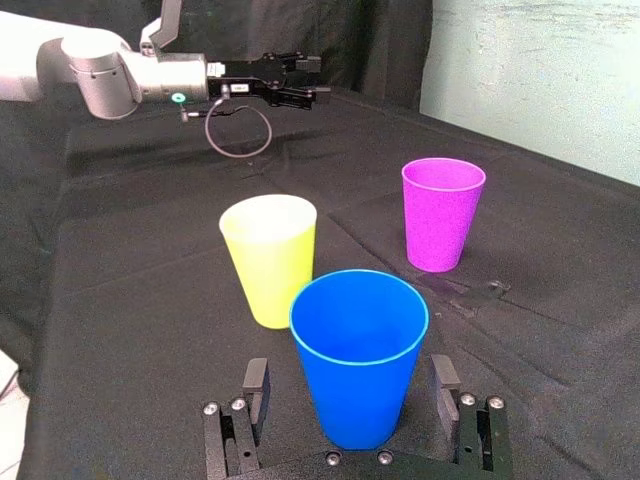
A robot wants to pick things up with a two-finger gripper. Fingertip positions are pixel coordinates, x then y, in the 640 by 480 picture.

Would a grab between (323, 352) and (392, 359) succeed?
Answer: No

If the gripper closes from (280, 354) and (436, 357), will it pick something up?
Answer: Yes

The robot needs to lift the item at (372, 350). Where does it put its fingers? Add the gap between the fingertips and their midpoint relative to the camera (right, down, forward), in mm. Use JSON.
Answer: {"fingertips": [[272, 349], [445, 353]], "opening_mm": 86, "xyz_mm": [17, 53, 197]}

